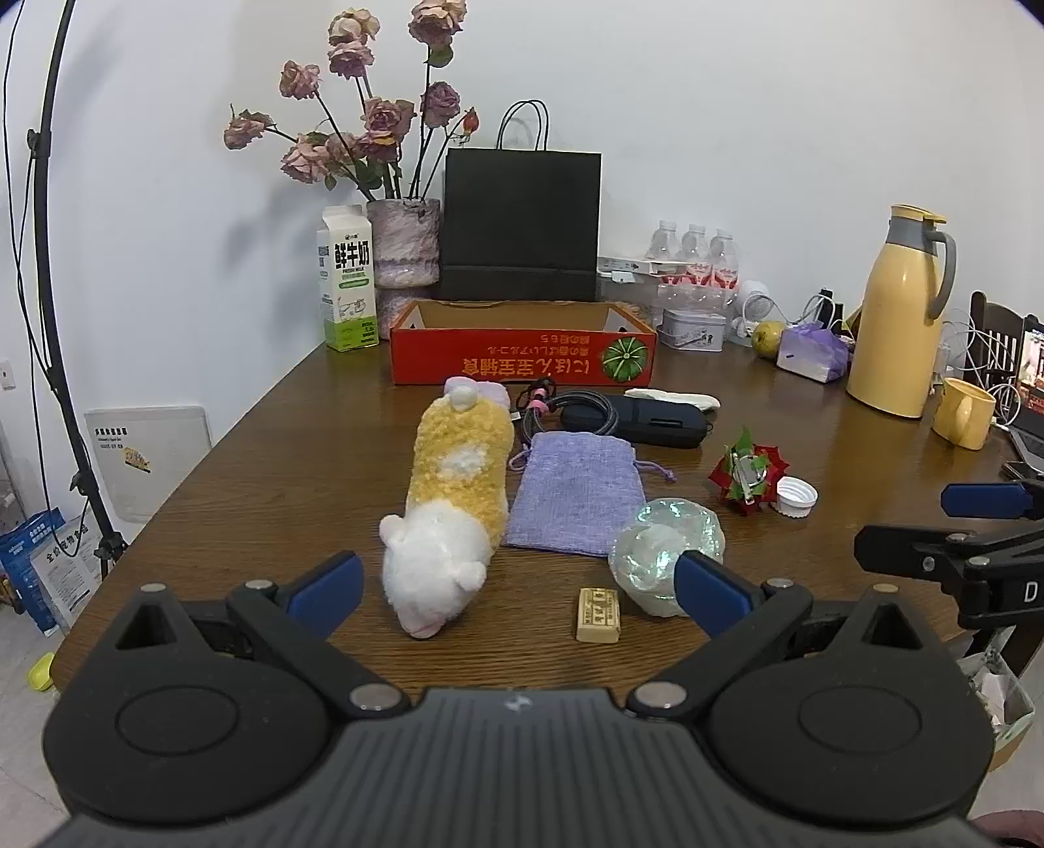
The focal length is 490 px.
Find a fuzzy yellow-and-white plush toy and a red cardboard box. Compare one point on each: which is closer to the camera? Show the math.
Fuzzy yellow-and-white plush toy: pixel (451, 508), depth: about 25.1 cm
Red cardboard box: pixel (523, 356), depth: about 58.1 cm
Comparison: 25.1 < 58.1
Closer to the camera: fuzzy yellow-and-white plush toy
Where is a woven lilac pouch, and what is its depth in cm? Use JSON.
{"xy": [573, 492], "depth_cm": 36.1}
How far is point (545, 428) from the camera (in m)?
0.477
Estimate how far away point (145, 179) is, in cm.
69.9
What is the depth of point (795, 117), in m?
0.749
